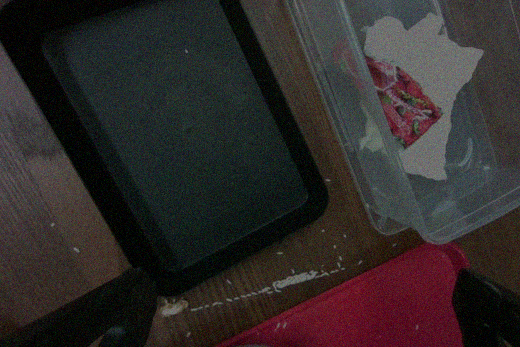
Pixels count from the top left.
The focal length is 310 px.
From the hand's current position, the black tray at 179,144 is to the left.
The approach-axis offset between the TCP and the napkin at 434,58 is two hundred eighty-seven millimetres.
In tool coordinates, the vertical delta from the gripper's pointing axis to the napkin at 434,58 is thirty-seven millimetres up.
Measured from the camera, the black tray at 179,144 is three hundred nine millimetres away.
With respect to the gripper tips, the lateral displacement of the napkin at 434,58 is one hundred forty-one millimetres to the right.
